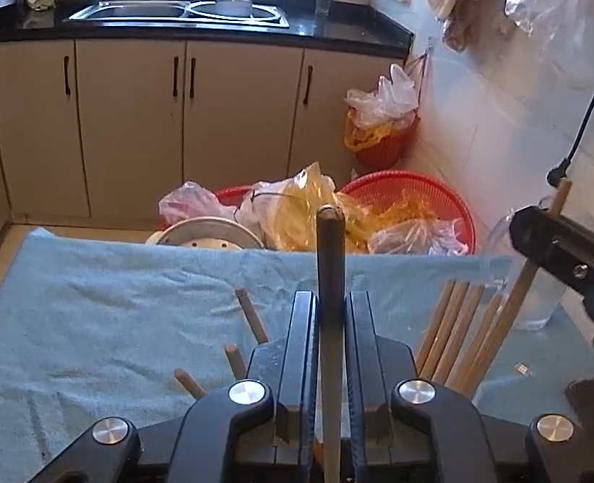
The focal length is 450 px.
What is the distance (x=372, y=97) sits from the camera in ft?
3.979

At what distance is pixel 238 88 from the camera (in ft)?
4.344

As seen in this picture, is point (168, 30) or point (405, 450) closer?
point (405, 450)

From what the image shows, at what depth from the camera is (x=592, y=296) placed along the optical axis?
0.108 m

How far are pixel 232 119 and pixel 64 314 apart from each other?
3.530ft

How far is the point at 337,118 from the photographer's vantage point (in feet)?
4.670

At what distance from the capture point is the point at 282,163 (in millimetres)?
1513

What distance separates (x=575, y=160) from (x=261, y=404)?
0.733 meters

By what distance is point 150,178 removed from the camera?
4.895ft

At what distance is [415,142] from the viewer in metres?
1.269

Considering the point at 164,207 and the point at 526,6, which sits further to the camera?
the point at 164,207

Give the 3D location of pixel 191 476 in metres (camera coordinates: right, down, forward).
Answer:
(-0.018, 0.039, 0.064)

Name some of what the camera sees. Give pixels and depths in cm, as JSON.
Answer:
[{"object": "dark chopstick", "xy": [329, 286], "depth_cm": 11.4}]

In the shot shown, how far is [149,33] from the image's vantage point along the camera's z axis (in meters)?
1.178

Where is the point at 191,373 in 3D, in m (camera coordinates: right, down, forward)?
(-0.100, 0.125, 0.398)

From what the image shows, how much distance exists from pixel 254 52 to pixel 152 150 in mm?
475

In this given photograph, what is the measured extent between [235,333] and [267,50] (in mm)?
1053

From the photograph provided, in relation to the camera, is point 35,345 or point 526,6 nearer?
point 35,345
